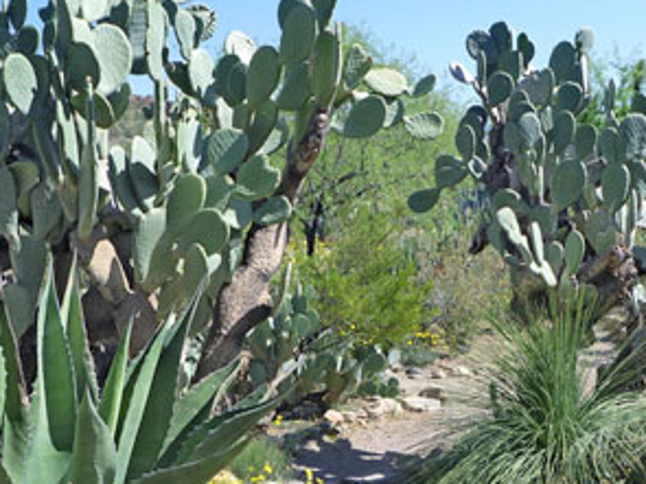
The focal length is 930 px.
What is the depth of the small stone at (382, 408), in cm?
808.2
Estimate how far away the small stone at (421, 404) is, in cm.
837.1
